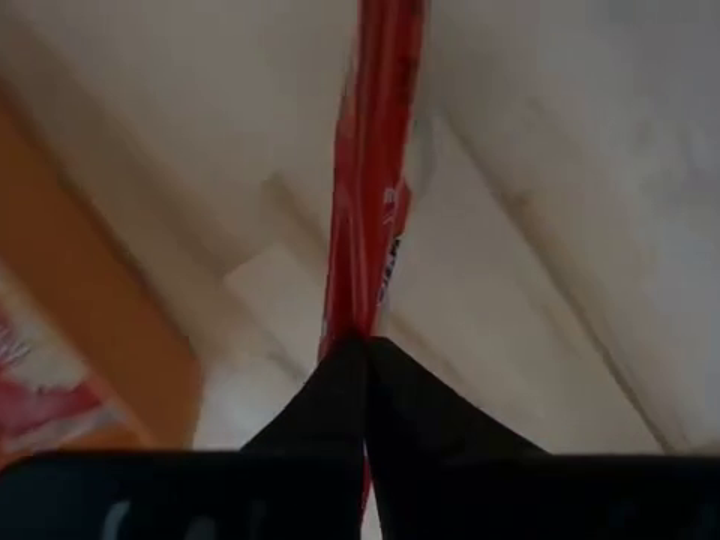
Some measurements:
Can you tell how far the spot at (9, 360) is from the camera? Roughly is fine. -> 9 in
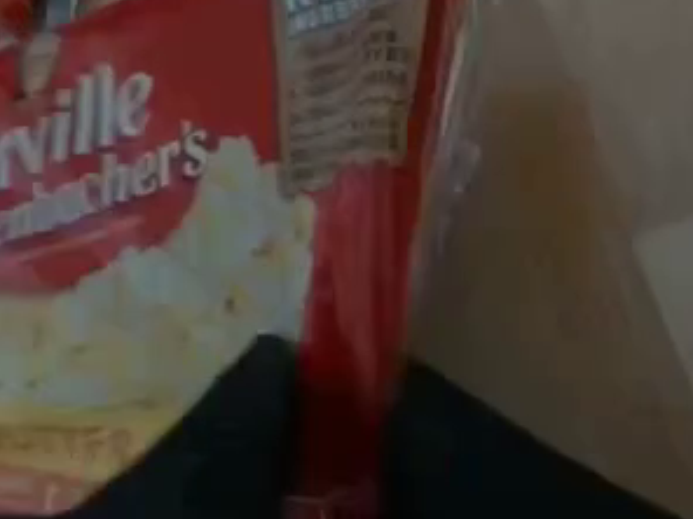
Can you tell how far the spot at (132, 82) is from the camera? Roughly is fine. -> 5 in
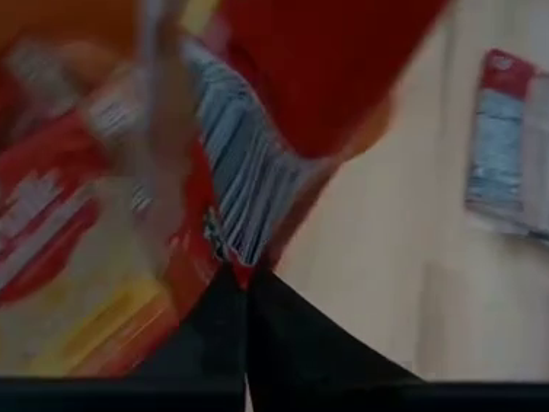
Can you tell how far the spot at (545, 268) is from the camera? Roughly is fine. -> 16 in
